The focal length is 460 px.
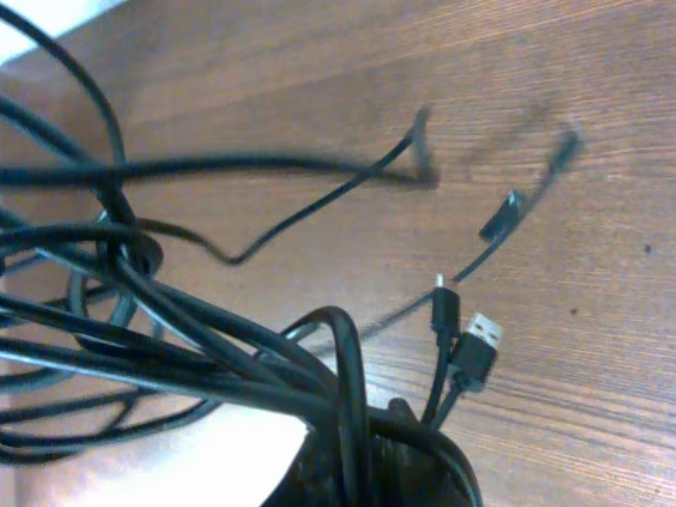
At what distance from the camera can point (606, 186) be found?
0.893 ft

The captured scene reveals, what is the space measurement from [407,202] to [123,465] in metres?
0.550

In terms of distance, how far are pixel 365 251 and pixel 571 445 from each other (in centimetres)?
20.8

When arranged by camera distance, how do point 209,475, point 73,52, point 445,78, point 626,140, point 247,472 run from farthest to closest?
point 73,52 > point 209,475 > point 247,472 > point 445,78 > point 626,140

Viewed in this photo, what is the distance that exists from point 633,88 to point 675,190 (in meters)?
0.068

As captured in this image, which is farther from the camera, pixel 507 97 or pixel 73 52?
pixel 73 52

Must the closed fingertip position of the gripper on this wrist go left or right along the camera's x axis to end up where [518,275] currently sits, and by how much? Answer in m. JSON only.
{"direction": "right", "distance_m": 0.118}

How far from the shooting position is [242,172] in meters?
0.471

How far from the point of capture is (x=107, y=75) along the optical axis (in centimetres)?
61.6

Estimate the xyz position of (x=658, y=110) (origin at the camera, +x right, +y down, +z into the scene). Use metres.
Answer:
(0.190, -0.085, 0.253)

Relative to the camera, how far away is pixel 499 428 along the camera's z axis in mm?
322

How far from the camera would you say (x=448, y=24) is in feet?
1.086

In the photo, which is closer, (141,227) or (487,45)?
(487,45)

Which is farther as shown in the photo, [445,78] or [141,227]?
[141,227]

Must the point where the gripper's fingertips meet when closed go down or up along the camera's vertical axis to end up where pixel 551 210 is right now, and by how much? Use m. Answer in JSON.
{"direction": "up", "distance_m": 0.063}

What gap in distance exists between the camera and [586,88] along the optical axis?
27.6cm

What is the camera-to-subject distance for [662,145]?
253 millimetres

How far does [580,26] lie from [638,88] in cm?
5.5

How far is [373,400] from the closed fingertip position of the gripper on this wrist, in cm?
30.7

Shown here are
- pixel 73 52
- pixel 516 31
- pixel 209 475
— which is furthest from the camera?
pixel 73 52

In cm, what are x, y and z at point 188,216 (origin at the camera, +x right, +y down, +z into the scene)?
(-16.6, -4.2, 52.8)

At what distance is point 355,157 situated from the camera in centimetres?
38.7

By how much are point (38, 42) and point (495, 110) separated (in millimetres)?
712

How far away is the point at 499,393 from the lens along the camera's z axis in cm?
32.1

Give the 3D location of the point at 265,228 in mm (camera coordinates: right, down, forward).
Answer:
(-69, -24, 455)

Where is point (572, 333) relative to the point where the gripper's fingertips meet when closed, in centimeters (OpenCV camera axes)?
(14.6, 1.8, 19.4)

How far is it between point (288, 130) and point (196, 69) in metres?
0.156
